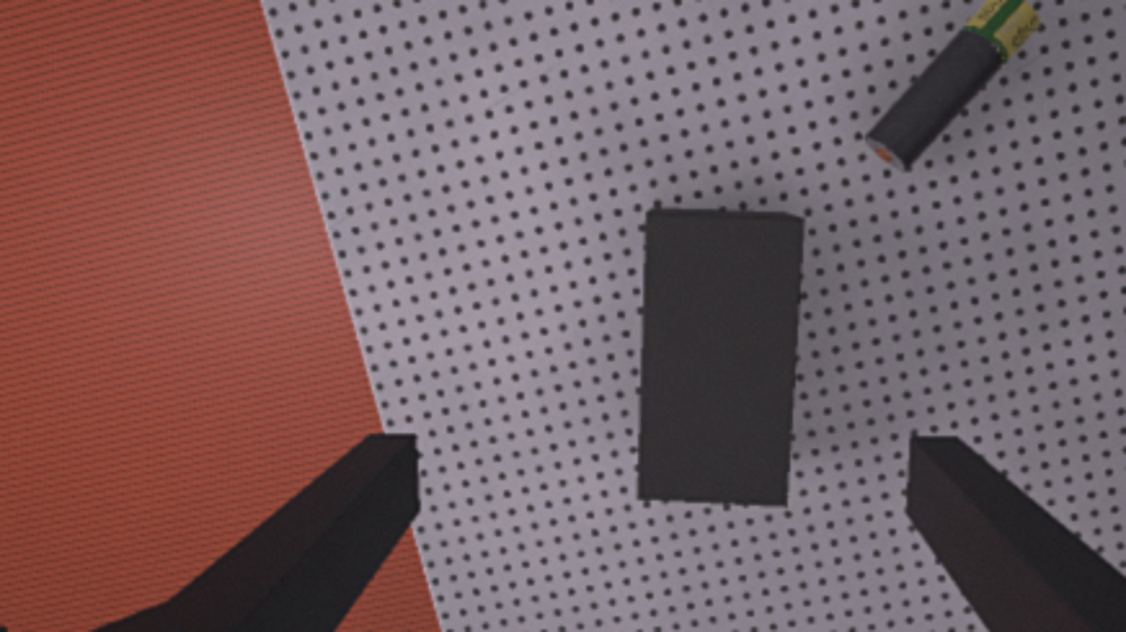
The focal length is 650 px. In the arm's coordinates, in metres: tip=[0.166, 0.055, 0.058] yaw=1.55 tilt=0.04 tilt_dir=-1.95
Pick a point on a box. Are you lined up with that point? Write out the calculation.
Box: pixel (719, 354)
Where the gripper would land: (673, 330)
Error right in the picture ≈ 0.016 m
Error up in the picture ≈ -0.009 m
Picture right, in the arm's axes = (cos(yaw), sin(yaw)) = (cos(1.55), sin(1.55)) = (0.021, 1.000)
Picture up, in the arm's axes = (-sin(yaw), cos(yaw)) = (-1.000, 0.021)
Move = error right × picture right + error up × picture up = 0.016 × (0.021, 1.000) + (-0.009) × (-1.000, 0.021) = (0.009, 0.016) m
New position = tip + move = (0.166, 0.055) + (0.009, 0.016) = (0.175, 0.071) m
Distance to move = √(0.009² + 0.016²) = 0.018 m
Lined up (within 0.02 m)? 0.018 < 0.02, so yes
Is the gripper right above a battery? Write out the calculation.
Battery: pixel (954, 78)
Where the gripper would land: (673, 330)
Error right in the picture ≈ 0.101 m
Error up in the picture ≈ 0.090 m
Picture right, in the arm's axes = (cos(yaw), sin(yaw)) = (cos(1.55), sin(1.55)) = (0.021, 1.000)
Picture up, in the arm's axes = (-sin(yaw), cos(yaw)) = (-1.000, 0.021)
Move = error right × picture right + error up × picture up = 0.101 × (0.021, 1.000) + 0.090 × (-1.000, 0.021) = (-0.088, 0.103) m
New position = tip + move = (0.166, 0.055) + (-0.088, 0.103) = (0.078, 0.158) m
Distance to move = √((-0.088)² + 0.103²) = 0.135 m
Lined up (within 0.02 m)? 0.135 ≥ 0.02, so no
